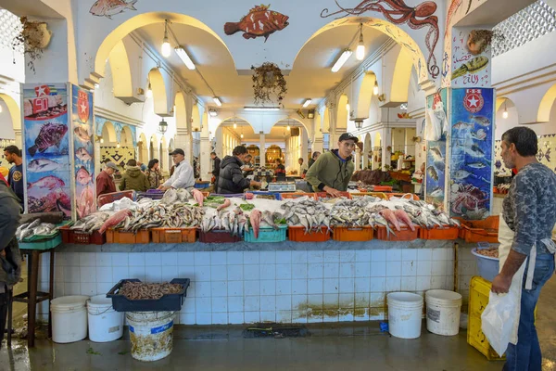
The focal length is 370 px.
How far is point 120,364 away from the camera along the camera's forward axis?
3.76m

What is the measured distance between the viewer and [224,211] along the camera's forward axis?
491 cm

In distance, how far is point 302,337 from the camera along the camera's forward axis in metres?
4.32

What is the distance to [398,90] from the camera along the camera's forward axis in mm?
10164

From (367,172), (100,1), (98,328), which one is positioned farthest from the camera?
(367,172)

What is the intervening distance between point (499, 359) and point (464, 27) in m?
4.07

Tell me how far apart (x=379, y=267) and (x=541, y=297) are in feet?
9.44

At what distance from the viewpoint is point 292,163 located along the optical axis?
38.0 metres

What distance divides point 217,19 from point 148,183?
5853 millimetres

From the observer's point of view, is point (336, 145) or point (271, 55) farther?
point (336, 145)

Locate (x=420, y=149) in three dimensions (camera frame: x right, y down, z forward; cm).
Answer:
(508, -127, 1322)

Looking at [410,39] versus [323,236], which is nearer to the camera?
[323,236]

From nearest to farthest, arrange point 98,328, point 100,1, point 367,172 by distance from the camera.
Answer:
point 98,328 → point 100,1 → point 367,172

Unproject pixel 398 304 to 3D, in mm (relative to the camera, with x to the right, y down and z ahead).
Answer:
(1385, 1363, 4242)

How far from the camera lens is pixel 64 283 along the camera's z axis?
4.58 meters

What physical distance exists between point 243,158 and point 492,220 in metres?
4.48

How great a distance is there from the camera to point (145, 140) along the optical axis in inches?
587

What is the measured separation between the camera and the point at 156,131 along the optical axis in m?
16.4

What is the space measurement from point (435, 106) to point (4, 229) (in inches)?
205

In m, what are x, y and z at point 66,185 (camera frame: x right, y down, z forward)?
(-2.72, -0.01, 4.76)

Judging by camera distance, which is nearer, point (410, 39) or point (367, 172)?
point (410, 39)

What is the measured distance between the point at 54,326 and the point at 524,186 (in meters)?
4.84

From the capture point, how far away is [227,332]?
14.5ft
